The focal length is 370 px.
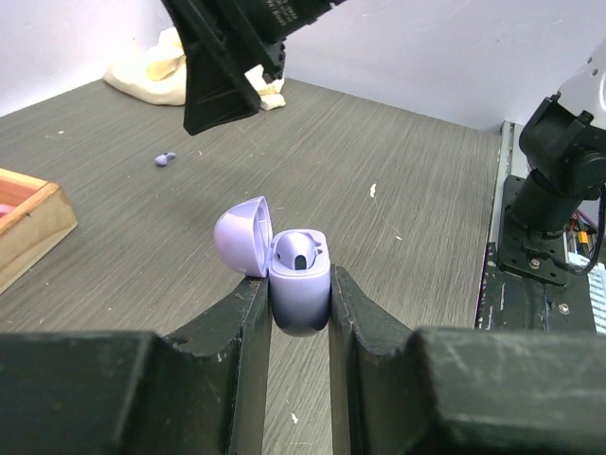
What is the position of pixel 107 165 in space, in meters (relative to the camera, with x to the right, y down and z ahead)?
(-0.258, -0.083, 0.485)

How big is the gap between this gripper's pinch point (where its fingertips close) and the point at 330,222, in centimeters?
29.2

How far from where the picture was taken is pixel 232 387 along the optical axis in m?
0.063

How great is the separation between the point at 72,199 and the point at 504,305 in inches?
19.17

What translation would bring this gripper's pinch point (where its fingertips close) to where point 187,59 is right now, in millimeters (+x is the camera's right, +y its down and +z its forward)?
(-82, -142, 122)

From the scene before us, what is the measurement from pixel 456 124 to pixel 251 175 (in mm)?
403

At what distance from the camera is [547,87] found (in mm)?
633

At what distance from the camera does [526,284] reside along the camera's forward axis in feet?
1.276

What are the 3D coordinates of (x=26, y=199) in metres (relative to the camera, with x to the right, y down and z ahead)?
(-0.259, -0.027, 0.344)

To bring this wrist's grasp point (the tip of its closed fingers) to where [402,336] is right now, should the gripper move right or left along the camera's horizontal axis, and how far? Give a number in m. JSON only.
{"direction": "right", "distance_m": 0.023}

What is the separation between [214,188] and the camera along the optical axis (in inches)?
18.41

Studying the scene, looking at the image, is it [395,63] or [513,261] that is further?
[395,63]

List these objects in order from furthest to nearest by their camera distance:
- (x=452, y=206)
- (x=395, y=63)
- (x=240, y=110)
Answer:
(x=395, y=63) → (x=452, y=206) → (x=240, y=110)

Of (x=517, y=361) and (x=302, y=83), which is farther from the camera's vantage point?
(x=302, y=83)

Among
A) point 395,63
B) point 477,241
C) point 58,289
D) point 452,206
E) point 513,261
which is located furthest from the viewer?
point 395,63

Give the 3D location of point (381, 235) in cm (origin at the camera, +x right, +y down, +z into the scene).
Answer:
(9.0, 0.8, 42.9)

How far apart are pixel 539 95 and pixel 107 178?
2.313 ft

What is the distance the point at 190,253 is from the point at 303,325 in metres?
0.291

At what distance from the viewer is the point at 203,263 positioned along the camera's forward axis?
1.234ft

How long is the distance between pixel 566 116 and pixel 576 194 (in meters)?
0.080

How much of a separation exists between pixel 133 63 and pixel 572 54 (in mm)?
730

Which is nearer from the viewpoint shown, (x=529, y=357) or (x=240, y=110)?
(x=529, y=357)

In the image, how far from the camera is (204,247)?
1.285 feet

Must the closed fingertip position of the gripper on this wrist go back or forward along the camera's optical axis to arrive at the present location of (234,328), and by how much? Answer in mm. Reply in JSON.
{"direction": "back", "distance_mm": 67}

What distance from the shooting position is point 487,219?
0.467m

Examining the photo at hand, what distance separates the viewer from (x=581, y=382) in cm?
3.2

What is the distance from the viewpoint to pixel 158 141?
21.16 inches
